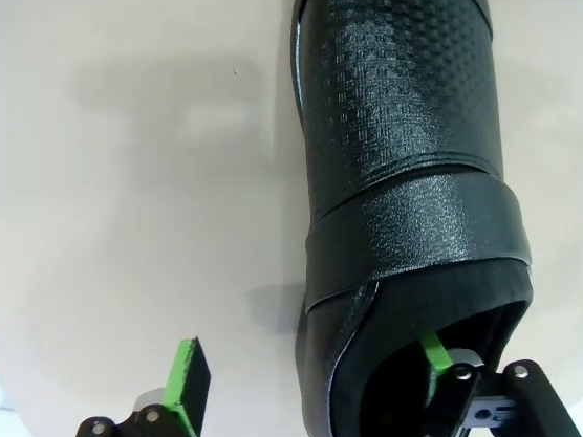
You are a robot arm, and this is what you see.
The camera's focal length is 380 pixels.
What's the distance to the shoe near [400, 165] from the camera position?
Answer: about 9.8cm
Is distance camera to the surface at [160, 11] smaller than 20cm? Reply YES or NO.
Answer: YES
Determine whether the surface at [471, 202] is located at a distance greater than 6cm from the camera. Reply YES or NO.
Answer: YES
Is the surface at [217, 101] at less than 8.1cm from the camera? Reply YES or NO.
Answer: NO
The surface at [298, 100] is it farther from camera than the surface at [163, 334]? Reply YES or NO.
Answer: NO
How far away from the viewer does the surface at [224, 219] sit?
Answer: about 16.5cm
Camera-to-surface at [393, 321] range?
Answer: about 9.2cm
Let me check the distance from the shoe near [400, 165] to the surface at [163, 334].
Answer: about 14.5cm
